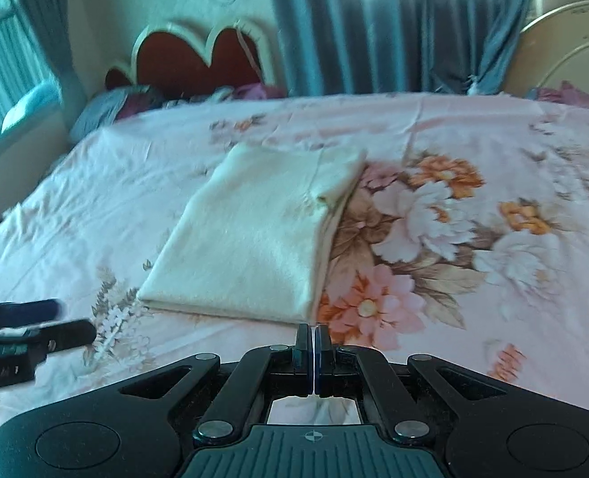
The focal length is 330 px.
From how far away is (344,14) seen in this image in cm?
135.8

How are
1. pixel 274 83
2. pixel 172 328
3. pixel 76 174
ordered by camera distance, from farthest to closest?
pixel 274 83 > pixel 76 174 > pixel 172 328

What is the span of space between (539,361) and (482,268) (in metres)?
0.106

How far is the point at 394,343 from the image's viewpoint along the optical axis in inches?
9.27

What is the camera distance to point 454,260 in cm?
28.4

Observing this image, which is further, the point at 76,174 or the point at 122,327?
the point at 76,174

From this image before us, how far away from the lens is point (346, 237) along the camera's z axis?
1.101ft

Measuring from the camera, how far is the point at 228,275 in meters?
0.299

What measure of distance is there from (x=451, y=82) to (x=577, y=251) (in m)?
1.455

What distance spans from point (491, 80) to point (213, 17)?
155.5cm

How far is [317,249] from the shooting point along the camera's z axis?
0.291 m

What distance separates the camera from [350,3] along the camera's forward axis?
131.4 cm

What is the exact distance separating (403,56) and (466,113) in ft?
3.661

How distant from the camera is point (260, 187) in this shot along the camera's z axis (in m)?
0.375

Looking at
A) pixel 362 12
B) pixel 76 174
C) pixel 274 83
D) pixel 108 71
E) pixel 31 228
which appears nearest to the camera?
pixel 31 228

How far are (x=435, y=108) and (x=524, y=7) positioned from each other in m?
1.198

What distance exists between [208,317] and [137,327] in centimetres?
8.0

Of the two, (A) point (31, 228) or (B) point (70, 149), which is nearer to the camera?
(A) point (31, 228)

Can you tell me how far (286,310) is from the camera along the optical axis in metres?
0.262

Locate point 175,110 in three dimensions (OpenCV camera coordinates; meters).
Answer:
(-0.321, -0.344, 0.811)

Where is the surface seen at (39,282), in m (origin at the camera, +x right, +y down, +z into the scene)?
(-0.390, 0.061, 0.396)

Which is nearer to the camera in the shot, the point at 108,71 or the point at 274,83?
the point at 274,83

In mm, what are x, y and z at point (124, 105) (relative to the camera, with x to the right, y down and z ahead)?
(-1030, -804, 1712)
